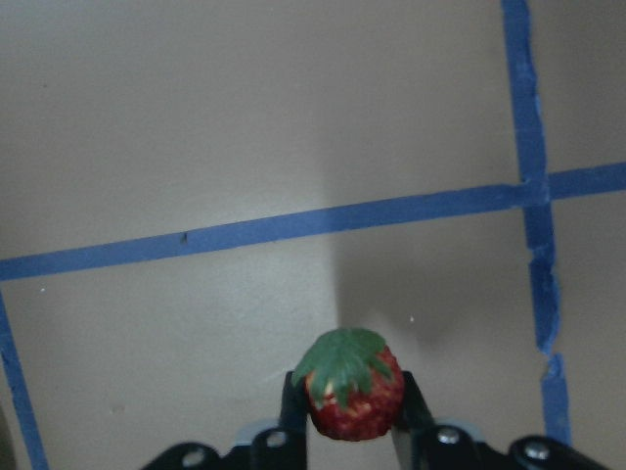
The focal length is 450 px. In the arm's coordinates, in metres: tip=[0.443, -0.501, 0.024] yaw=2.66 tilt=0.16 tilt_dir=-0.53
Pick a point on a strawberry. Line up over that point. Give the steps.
Strawberry: at (350, 372)
Going straight down, the gripper lands at: (348, 400)
Offset right in the image ~ 0.004 m
Offset up in the image ~ 0.025 m
Image right, in the arm's axes = (cos(yaw), sin(yaw)) = (cos(2.66), sin(2.66)) = (-0.886, 0.463)
Image up, in the arm's axes = (-sin(yaw), cos(yaw)) = (-0.463, -0.886)
Move = offset right * image right + offset up * image up = 0.004 * (-0.886, 0.463) + 0.025 * (-0.463, -0.886) = (-0.015, -0.020) m
Goal = tip + move = (0.443, -0.501) + (-0.015, -0.020) = (0.428, -0.521) m
Length of the move = sqrt((-0.015)**2 + (-0.020)**2) = 0.025 m
Lined up before the move (within 0.02 m)? 0.025 >= 0.02, so no
